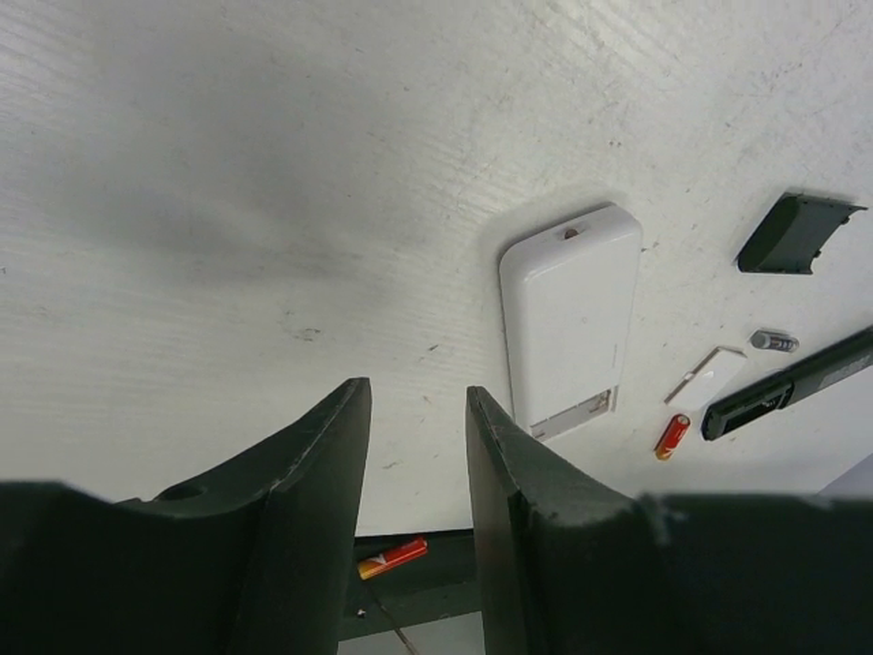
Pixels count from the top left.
Input: How much further along its pointing direction must the tool tip go to reach the level of the red battery at (679, 422)? Answer in a sentence.
Output: Along the tool axis, the red battery at (679, 422) sits beyond the tool tip by 4.0 inches.
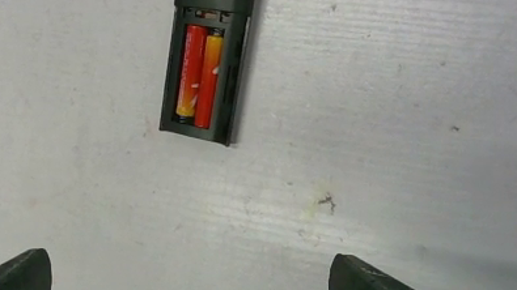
Input: How much further along its pointing direction must the tool tip go to reach the level of the red battery at (195, 34)? Answer in a sentence.
Output: Along the tool axis, the red battery at (195, 34) sits beyond the tool tip by 5.1 inches.
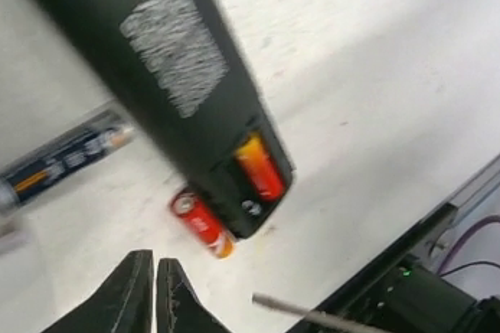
Input: How much further along its pointing direction must the tool tip go to reach the level of the red battery at (186, 206)? Answer in a sentence.
Output: Along the tool axis, the red battery at (186, 206) sits beyond the tool tip by 1.8 inches.
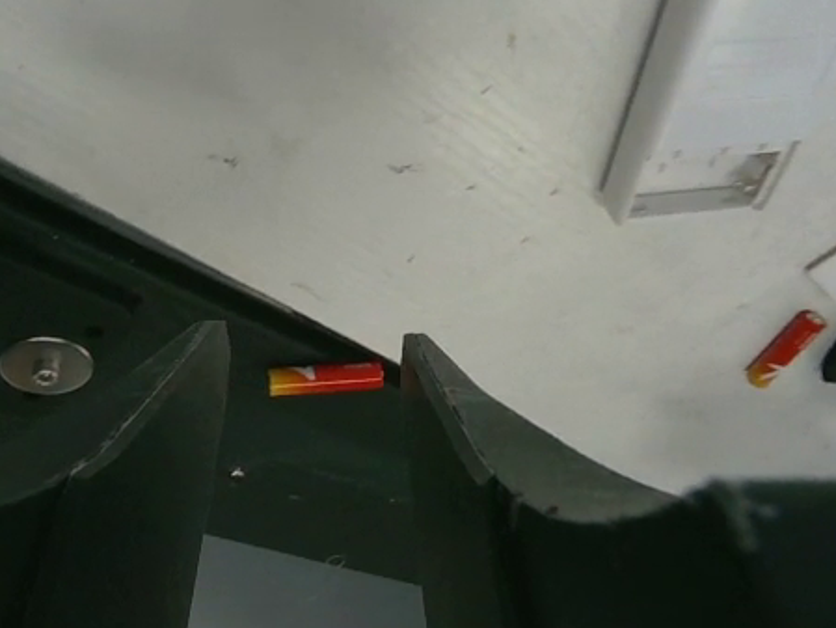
Input: How much further along its pointing direction must the tool tip go to reach the level of the red battery at (809, 325)? Answer in a sentence.
Output: Along the tool axis, the red battery at (809, 325) sits beyond the tool tip by 3.7 inches.
